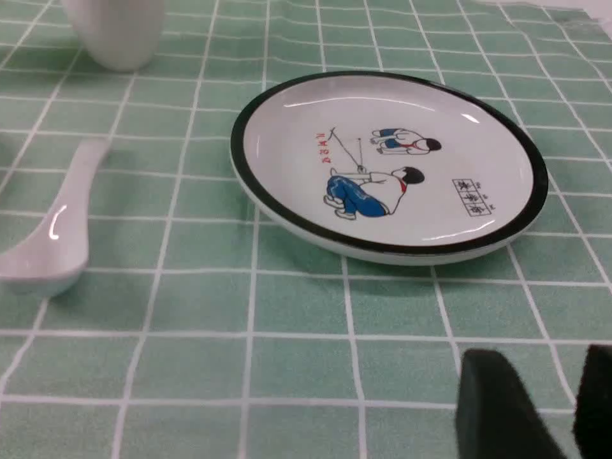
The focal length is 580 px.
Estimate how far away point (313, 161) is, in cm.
37.0
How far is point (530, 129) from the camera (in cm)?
44.1
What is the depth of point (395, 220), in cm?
33.6
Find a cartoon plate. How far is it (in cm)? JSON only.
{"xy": [389, 162], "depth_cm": 38.0}
